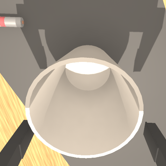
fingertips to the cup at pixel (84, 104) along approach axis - 4.7 cm
